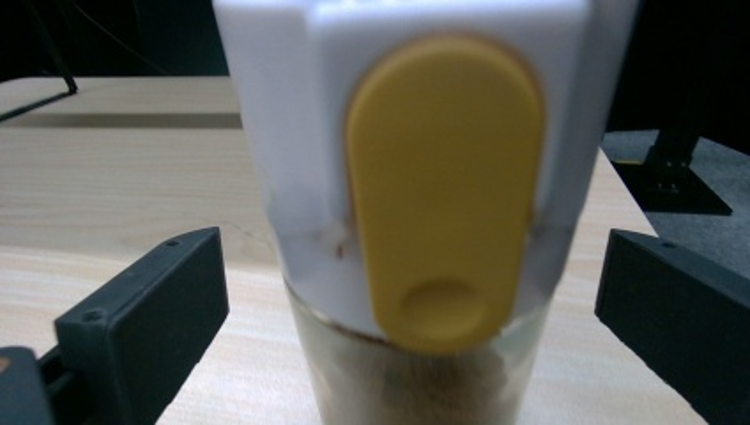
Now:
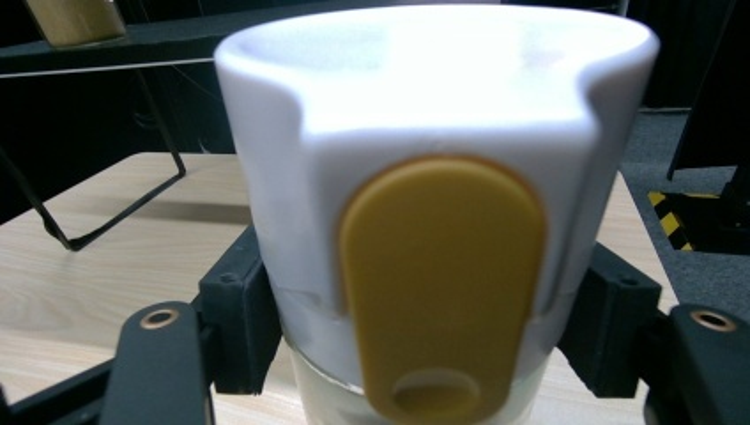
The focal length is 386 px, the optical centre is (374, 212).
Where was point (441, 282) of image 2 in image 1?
moved
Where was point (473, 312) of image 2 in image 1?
moved
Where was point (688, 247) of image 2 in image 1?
hidden
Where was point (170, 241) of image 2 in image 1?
[42, 142]
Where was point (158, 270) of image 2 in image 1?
[17, 164]
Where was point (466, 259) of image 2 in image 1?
moved
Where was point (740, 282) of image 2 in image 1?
[663, 235]
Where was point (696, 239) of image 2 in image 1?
hidden
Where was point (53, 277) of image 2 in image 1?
out of view
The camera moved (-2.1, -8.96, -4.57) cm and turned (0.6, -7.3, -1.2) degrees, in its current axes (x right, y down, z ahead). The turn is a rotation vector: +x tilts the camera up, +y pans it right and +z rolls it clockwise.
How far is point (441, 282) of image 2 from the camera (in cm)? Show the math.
In image 1: it moved, so can't triangulate
Depth by eye ≈ 5.3 cm
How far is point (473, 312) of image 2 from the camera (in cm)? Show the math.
In image 1: it moved, so can't triangulate
Depth by eye ≈ 5.6 cm
